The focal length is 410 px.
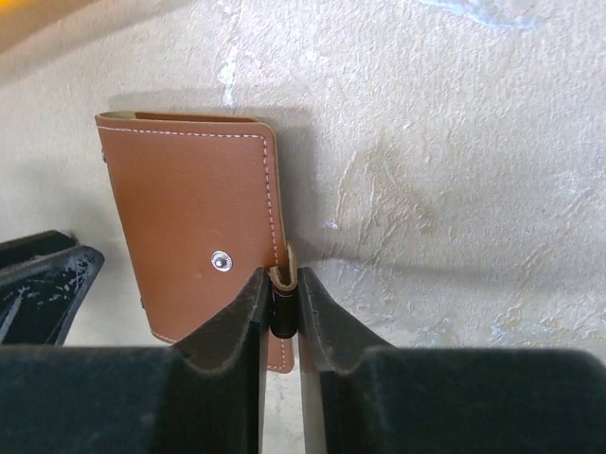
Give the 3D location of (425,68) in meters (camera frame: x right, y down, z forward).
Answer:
(0.035, -0.046, 0.121)

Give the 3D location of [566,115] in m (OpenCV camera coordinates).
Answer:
(0.071, -0.030, 0.114)

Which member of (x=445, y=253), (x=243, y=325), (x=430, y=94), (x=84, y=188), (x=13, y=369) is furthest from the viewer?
(x=84, y=188)

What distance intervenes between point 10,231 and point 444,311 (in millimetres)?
234

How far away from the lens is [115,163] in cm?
15.7

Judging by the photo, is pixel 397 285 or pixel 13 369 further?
pixel 397 285

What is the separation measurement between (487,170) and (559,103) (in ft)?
0.082

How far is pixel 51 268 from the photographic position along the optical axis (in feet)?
0.548

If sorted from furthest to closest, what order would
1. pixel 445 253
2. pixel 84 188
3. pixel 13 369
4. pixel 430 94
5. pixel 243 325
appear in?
pixel 84 188 → pixel 445 253 → pixel 430 94 → pixel 243 325 → pixel 13 369

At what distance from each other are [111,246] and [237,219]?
93 mm

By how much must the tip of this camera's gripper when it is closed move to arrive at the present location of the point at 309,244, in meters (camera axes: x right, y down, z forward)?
(0.009, -0.011, 0.012)

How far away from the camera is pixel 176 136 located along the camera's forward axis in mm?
141

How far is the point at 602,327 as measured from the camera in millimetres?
136

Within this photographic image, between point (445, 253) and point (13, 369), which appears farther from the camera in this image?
point (445, 253)

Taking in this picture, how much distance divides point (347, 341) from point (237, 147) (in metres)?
0.079

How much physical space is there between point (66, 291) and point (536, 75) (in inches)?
7.46

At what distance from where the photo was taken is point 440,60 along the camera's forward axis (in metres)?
0.118

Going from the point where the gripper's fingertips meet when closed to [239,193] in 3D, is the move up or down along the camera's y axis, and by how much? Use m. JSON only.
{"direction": "up", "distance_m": 0.029}

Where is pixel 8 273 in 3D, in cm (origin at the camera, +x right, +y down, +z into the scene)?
(-11.5, 1.8, 15.5)

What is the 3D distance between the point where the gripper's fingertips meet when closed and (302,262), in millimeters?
19

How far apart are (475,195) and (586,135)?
0.106ft

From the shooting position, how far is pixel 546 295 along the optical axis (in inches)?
5.41

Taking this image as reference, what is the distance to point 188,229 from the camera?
157 mm

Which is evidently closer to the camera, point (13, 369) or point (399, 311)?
point (13, 369)

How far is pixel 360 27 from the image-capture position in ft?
0.399

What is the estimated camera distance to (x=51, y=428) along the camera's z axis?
2.9 centimetres

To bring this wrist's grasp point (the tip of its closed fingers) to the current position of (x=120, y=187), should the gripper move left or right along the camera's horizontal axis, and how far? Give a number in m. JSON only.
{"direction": "left", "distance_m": 0.066}
